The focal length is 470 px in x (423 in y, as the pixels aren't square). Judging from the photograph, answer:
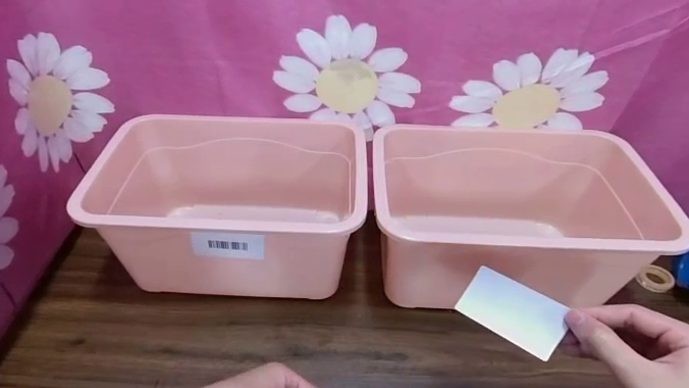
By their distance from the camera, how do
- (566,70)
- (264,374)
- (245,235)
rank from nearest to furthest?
(264,374) < (245,235) < (566,70)

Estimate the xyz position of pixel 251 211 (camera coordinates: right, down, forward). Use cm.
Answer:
(-14.7, 3.0, 73.3)

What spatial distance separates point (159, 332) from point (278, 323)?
146 mm

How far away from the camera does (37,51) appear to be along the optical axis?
1.691 feet

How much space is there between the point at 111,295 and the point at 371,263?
352 mm

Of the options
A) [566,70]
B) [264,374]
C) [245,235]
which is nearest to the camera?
[264,374]

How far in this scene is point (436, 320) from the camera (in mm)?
591

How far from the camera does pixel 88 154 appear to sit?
0.65 m

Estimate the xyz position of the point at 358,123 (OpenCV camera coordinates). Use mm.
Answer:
(18, -104, 635)

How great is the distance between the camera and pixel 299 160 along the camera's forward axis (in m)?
0.68

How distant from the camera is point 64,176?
0.60m

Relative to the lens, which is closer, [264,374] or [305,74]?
[264,374]

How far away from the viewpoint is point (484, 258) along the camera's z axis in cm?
50.2

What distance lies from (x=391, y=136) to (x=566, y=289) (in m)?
0.29

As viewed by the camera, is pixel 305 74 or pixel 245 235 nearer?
pixel 245 235

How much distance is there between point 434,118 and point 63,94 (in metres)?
0.47

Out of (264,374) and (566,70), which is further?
(566,70)

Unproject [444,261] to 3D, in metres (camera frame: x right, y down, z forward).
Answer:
(0.108, 0.081, 0.512)

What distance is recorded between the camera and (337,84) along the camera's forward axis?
0.59 metres

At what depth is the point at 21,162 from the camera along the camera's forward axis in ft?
1.61

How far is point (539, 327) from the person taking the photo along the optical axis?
375 mm

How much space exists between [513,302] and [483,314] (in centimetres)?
2.6

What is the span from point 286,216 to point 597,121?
17.98 inches
